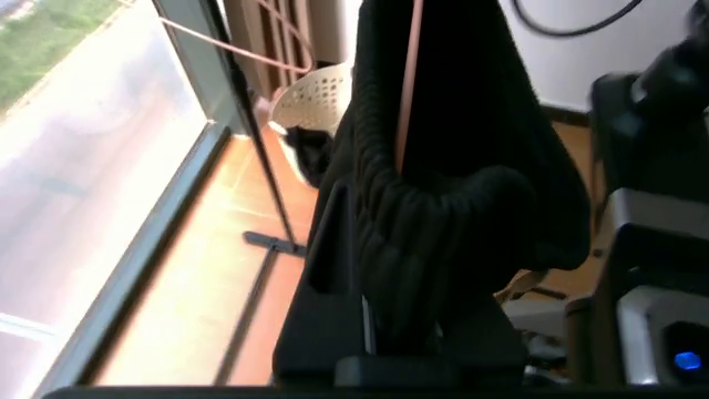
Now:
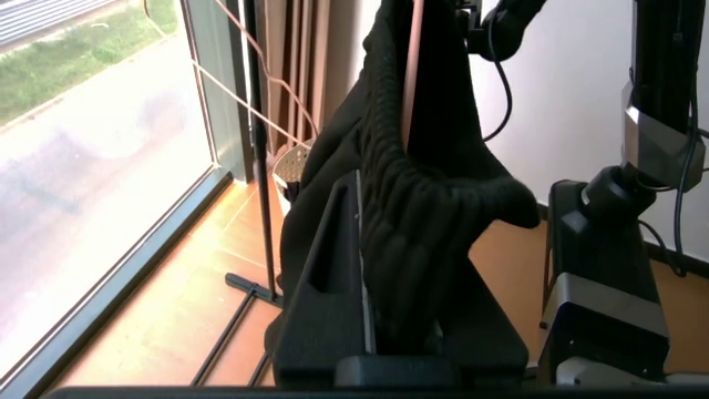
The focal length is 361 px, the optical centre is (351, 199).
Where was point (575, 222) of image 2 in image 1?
[627, 125]
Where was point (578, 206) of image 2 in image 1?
[628, 106]
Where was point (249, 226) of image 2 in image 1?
[258, 180]
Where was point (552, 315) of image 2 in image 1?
[608, 239]
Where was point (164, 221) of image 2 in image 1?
[170, 188]
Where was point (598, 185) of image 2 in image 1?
[654, 75]
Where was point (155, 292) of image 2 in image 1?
[177, 260]
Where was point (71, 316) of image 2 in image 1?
[100, 296]
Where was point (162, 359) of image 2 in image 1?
[197, 324]
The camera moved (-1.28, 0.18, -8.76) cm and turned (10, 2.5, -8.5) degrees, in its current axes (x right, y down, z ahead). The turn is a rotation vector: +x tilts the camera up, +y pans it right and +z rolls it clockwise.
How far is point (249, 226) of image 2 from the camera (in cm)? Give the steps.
Same point in image 1: (258, 180)
Lens distortion: small
Without the rotation = (258, 180) rotated by (-10, -2.5, 8.5) degrees = (240, 228)
Parallax in x = 240 - 249 = -9 px, too small to triangulate
Estimated depth ≈ 157.8 cm
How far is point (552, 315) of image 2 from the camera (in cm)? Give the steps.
Same point in image 1: (608, 239)
Lens distortion: small
Without the rotation = (608, 239) rotated by (-10, -2.5, 8.5) degrees = (582, 340)
Parallax in x = 582 - 552 = 30 px
Pixels from centre = 582 - 351 = 231 px
Depth = (focal length × move right - pixels from centre × move ahead) / parallax = (361 × (-1.28) - 231 × (-8.76)) / 30 = (-462.08 - (-2023.56)) / 30 = 1561.48 / 30 = 52.0 cm
